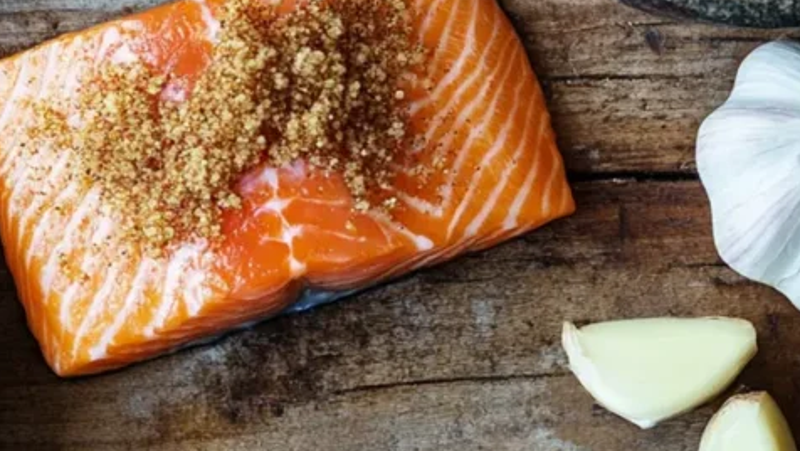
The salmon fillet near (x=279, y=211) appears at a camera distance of 43 centimetres.
